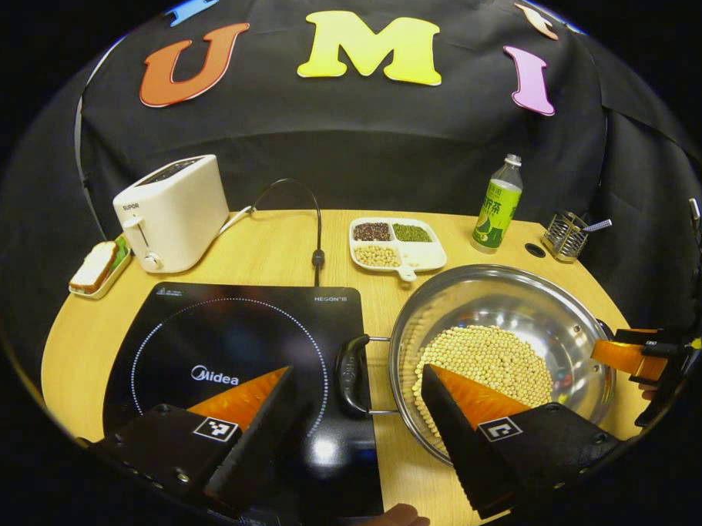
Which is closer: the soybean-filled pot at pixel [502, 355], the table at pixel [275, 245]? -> soybean-filled pot
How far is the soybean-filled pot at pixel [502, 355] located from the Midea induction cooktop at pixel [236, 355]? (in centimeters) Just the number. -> 25.9
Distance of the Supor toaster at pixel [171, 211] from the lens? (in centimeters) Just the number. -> 26.8
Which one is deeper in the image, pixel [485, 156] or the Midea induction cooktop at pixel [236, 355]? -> pixel [485, 156]
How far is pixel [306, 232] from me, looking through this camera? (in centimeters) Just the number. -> 43.4
